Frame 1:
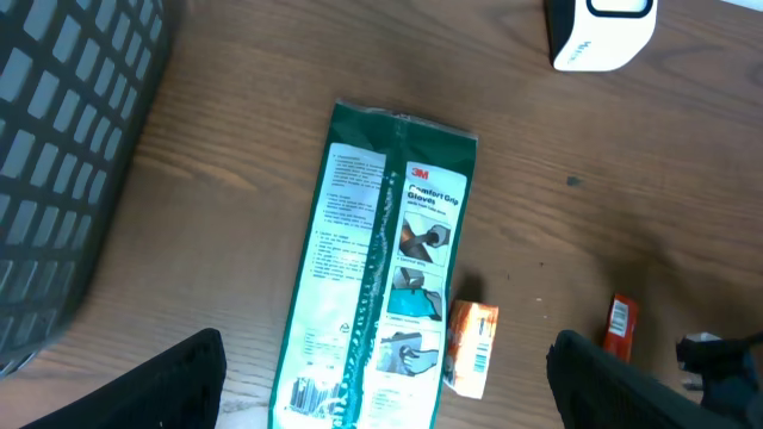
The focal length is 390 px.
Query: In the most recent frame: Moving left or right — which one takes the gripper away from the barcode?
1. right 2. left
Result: 2.
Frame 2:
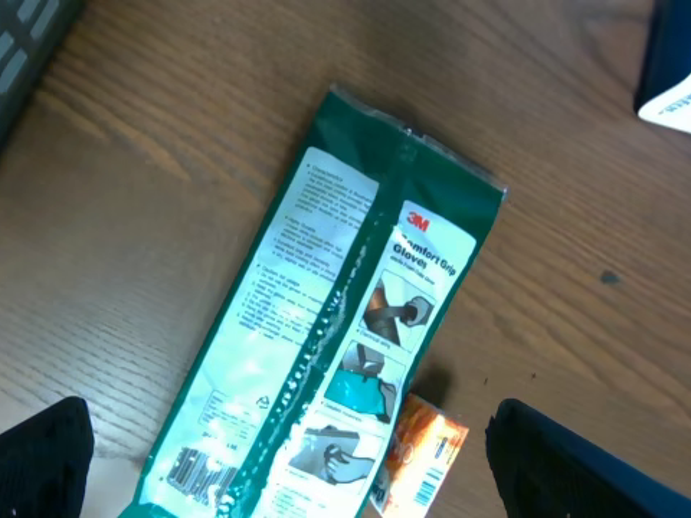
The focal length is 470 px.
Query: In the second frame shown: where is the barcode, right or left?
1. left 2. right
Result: 1.
